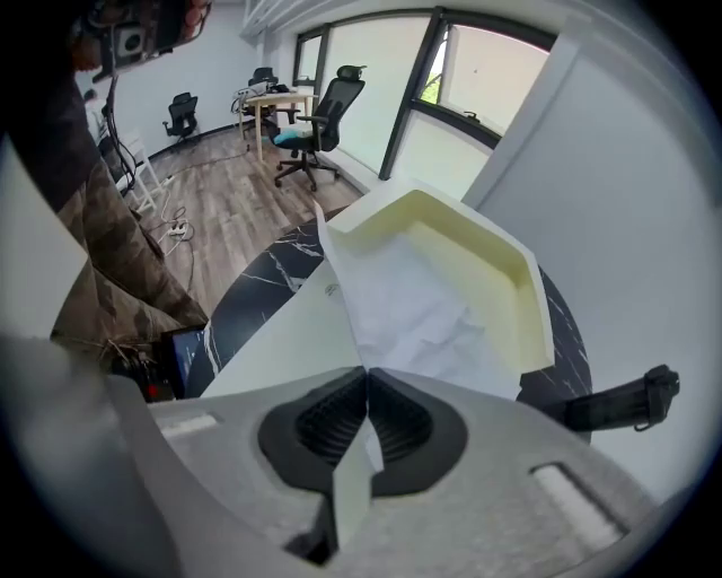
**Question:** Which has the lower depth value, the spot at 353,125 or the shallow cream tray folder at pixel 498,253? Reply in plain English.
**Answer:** Should be the shallow cream tray folder at pixel 498,253.

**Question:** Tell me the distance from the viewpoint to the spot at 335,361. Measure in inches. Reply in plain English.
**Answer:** 6.4 inches or so.

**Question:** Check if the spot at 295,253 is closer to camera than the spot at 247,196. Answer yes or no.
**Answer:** yes

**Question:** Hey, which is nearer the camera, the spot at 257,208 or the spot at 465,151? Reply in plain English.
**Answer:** The spot at 465,151, by the look of it.

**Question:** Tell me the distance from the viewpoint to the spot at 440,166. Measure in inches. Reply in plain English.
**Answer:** I'd estimate 48.9 inches.

